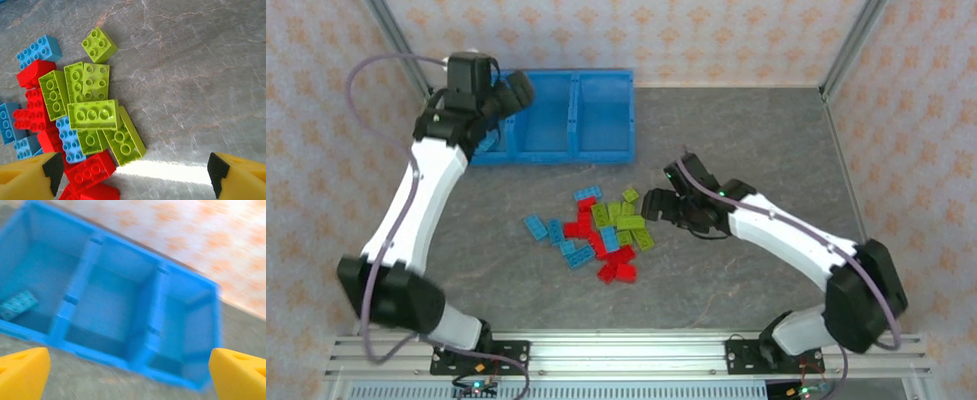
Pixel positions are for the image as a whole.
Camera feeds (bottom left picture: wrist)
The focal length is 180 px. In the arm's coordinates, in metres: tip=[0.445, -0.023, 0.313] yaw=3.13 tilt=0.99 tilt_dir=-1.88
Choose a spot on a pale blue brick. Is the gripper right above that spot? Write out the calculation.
Pale blue brick: at (17, 305)
Where the gripper would land: (65, 375)
Gap right in the image ≈ -0.106 m
Gap up in the image ≈ 0.118 m
Image right, in the arm's axes = (cos(yaw), sin(yaw)) = (cos(3.13), sin(3.13)) = (-1.000, 0.012)
Image up, in the arm's axes = (-sin(yaw), cos(yaw)) = (-0.012, -1.000)
Move = gap right × image right + gap up × image up = -0.106 × (-1.000, 0.012) + 0.118 × (-0.012, -1.000) = (0.105, -0.119) m
New position = tip + move = (0.445, -0.023) + (0.105, -0.119) = (0.550, -0.142) m
Distance to move = √(0.105² + (-0.119)²) = 0.159 m
Lined up (within 0.02 m)? 0.159 ≥ 0.02, so no
